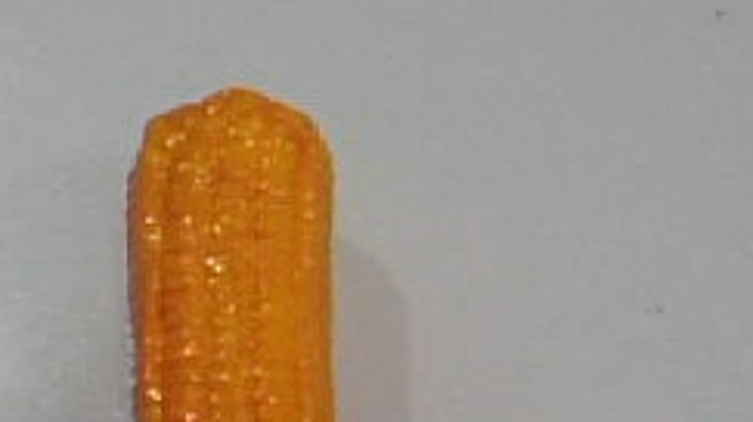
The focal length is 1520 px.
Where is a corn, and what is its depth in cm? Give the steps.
Pixel: (237, 178)
Edge pixels: (137, 404), (332, 399)
Apparent span = √((332 - 137)² + (404 - 399)²) = 195 px
Real span ≈ 4.0 cm
Depth = focal length × real span / apparent span = 1520 × 4.0 / 195 = 31.2 cm
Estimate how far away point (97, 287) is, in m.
0.369
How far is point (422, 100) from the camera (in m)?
0.379
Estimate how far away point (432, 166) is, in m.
0.370
